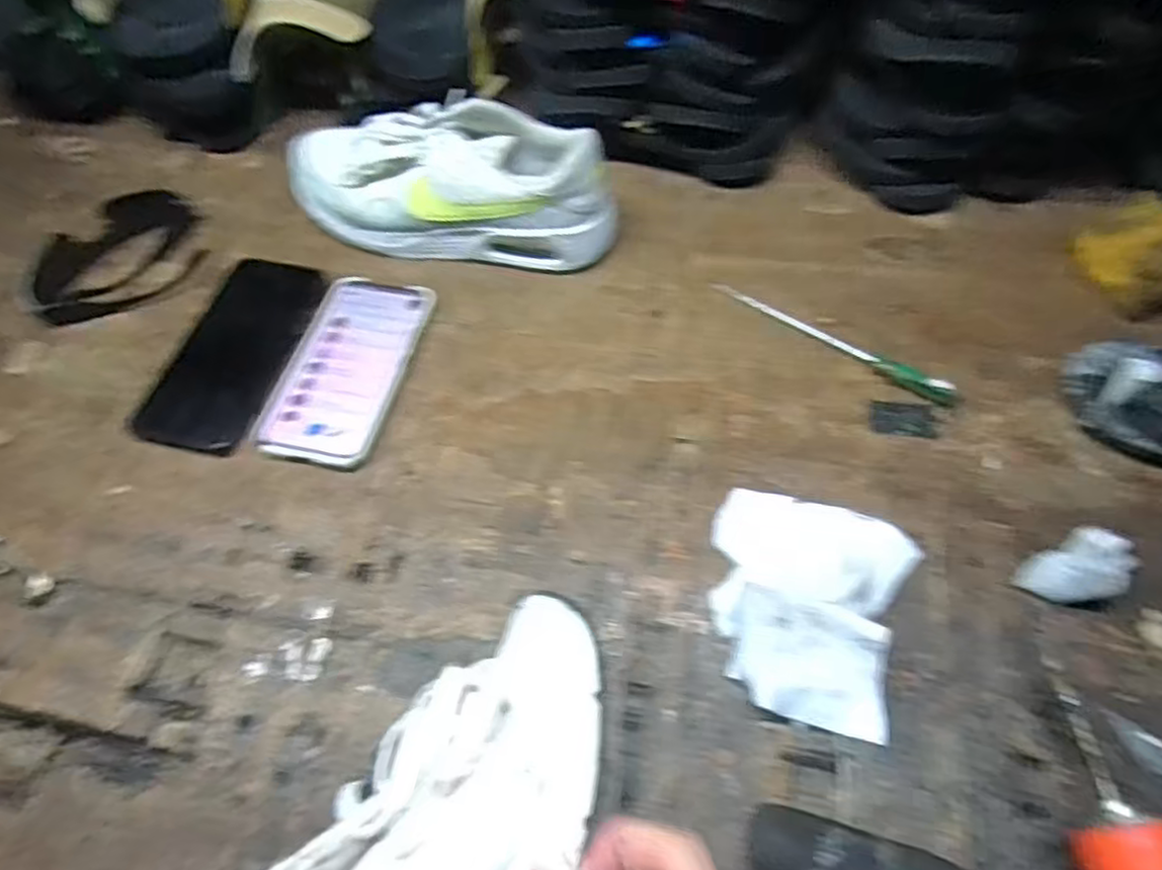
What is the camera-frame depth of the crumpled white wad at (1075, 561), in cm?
39.8
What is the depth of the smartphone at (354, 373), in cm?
50.7
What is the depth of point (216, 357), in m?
0.514
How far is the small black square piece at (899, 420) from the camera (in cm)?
47.7
